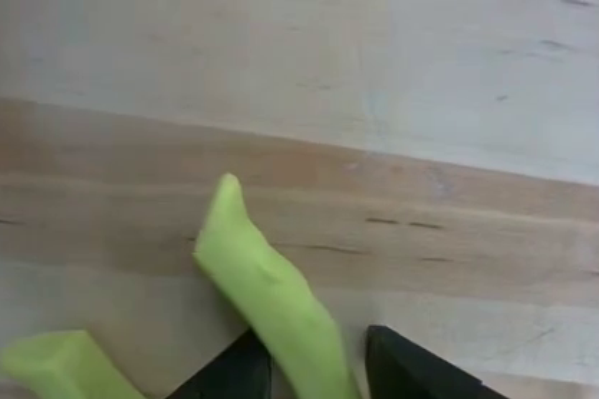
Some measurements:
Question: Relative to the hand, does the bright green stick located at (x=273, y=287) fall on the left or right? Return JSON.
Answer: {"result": "left"}

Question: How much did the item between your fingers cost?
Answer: I can't tell its price from a photo.

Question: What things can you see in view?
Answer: I can see two light green stick-like pieces, a wooden surface and the two dark fingers of my gripper.

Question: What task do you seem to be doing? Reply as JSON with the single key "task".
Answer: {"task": "picking up a light green stick-like piece from a wooden surface"}

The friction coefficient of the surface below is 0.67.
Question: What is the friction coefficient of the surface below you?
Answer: The friction coefficient of the surface is 0.67.

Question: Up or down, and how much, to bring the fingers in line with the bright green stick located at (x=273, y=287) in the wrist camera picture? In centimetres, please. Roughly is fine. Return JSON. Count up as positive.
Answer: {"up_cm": 2}

